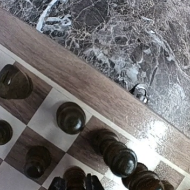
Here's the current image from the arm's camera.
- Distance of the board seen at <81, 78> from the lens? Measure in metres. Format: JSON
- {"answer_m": 0.118}
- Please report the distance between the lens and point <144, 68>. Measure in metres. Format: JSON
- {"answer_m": 0.151}
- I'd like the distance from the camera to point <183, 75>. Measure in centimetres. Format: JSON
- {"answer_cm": 15.7}
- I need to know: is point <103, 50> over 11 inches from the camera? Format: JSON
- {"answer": false}
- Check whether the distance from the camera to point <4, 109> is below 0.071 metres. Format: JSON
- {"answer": false}
